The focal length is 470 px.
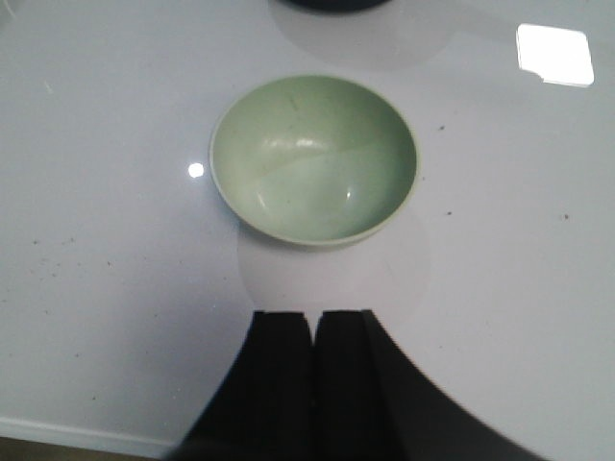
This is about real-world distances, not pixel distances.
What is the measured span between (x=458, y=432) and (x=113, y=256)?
0.962 feet

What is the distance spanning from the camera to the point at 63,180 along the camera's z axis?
13.62 inches

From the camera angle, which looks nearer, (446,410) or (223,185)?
(446,410)

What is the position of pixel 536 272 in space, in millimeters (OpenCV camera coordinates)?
(161, 37, 330)

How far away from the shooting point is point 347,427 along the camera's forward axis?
7.7cm

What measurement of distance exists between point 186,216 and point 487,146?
0.24 meters

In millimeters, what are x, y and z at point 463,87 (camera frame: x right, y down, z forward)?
(136, -112, 406)

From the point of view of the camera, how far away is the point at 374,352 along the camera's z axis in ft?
0.30

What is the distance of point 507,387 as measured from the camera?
0.29m

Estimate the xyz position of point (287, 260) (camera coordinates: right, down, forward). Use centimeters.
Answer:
(-1.1, 2.9, 32.6)

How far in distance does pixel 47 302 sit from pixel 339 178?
216 mm

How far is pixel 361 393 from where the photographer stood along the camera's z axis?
0.08 meters

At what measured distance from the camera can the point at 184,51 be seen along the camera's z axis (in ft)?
1.34

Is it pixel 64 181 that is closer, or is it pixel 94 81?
pixel 64 181

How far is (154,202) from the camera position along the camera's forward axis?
0.34 metres

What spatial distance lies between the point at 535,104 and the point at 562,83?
0.04 meters

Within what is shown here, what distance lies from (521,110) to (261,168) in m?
0.22

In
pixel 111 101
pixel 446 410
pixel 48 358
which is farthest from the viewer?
pixel 111 101

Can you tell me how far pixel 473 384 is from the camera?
0.965 feet

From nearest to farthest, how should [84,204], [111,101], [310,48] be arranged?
[84,204], [111,101], [310,48]

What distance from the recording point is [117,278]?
31.5 centimetres

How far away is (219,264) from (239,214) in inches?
1.88

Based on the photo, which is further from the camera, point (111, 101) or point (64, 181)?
point (111, 101)
